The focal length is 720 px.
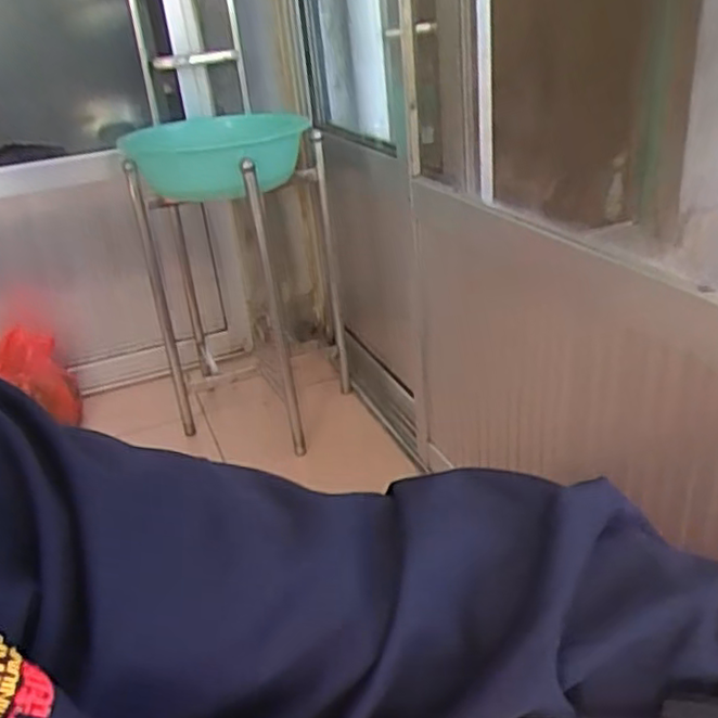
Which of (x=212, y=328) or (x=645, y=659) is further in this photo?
(x=212, y=328)

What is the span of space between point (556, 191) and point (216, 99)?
42.94 inches

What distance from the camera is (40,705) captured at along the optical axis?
0.189 meters

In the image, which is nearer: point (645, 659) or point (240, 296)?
point (645, 659)

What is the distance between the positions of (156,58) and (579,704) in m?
1.681

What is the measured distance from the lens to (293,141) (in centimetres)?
132.2

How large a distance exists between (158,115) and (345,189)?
46.6 cm

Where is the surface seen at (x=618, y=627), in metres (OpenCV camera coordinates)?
(0.097, 0.101, 0.270)

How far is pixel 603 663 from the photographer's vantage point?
0.266 meters

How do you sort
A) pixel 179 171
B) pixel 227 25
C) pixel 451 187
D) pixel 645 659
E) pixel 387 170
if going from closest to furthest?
pixel 645 659 < pixel 451 187 < pixel 179 171 < pixel 387 170 < pixel 227 25

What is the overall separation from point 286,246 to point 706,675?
1.691 meters

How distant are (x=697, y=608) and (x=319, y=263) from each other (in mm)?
1646

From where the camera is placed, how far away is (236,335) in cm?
196.3

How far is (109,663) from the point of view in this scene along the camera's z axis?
0.219 m

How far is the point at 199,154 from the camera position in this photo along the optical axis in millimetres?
1310

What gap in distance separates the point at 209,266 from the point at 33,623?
71.44 inches

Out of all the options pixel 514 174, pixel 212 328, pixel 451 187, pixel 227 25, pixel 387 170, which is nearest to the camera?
pixel 514 174

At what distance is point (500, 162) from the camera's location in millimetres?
920

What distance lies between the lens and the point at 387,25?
1655 mm

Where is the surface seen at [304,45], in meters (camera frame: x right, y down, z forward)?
(-0.138, -0.790, 1.813)

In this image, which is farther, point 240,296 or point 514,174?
point 240,296

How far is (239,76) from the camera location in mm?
1576

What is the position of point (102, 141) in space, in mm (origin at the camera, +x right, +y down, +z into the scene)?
(-601, -509, 1686)
